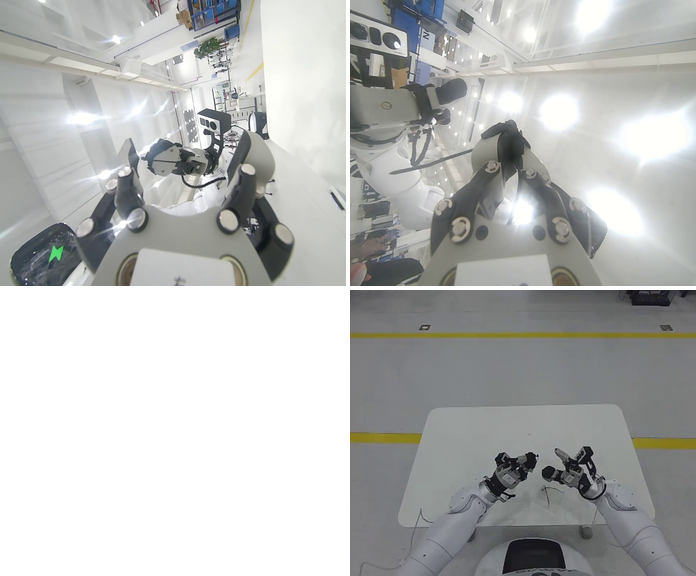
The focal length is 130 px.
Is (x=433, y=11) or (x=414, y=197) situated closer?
(x=414, y=197)

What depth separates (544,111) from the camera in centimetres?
453.0

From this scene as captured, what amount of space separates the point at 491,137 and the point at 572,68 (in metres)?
4.849

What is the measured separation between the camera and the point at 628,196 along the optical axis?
3.222 meters

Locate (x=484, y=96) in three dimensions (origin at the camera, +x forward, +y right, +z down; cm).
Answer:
(619.0, -190.2, -225.4)

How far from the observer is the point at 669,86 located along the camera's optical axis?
9.924 ft

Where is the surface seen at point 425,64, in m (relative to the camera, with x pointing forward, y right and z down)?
(4.638, -3.731, -2.962)

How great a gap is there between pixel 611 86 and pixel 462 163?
6.340 m

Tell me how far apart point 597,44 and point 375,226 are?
7.895 metres

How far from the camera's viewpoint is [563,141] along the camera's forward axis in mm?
4090

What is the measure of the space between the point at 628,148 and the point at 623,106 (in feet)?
3.319

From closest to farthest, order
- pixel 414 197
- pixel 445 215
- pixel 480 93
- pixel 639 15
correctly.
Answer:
pixel 445 215 < pixel 414 197 < pixel 639 15 < pixel 480 93

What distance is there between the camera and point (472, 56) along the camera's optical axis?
5.890m

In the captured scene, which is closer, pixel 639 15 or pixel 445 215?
pixel 445 215

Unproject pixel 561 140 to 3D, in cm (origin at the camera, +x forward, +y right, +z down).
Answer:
(412.2, 115.6, -9.3)

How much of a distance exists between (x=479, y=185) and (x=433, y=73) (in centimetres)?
731.3

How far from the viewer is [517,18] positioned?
4.823 metres

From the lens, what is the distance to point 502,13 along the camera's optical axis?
5.054 m

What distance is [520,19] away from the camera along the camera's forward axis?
4.754m

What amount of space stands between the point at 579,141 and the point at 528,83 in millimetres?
2906

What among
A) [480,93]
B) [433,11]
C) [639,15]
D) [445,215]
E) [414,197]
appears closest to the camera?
[445,215]

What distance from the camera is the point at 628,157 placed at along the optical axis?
3.248 meters

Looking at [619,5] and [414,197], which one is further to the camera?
[619,5]
